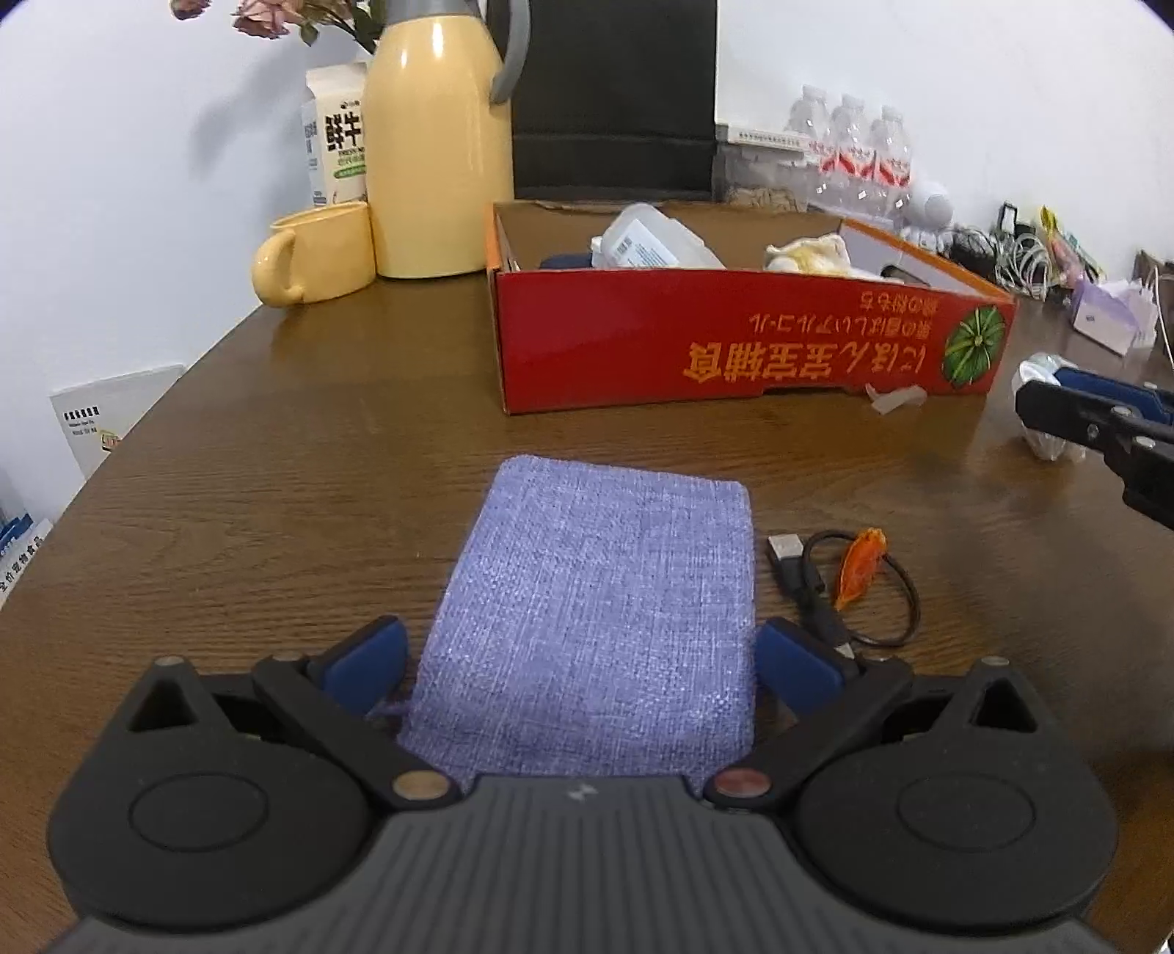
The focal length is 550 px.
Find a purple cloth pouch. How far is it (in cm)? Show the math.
Location: (593, 630)
Opposite edges: (435, 621), (752, 621)
Size in the image = 752 − 435 = 317 px
True size ≈ 9.5 cm
Distance from the camera = focal length × true size ÷ size in the image = 550 × 9.5 ÷ 317 = 16.5 cm
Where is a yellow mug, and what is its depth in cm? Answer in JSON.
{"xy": [315, 256], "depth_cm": 40.3}
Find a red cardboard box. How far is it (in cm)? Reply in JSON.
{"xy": [585, 336], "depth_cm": 23.5}
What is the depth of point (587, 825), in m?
0.05
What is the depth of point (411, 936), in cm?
3.5
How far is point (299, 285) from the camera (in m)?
0.41
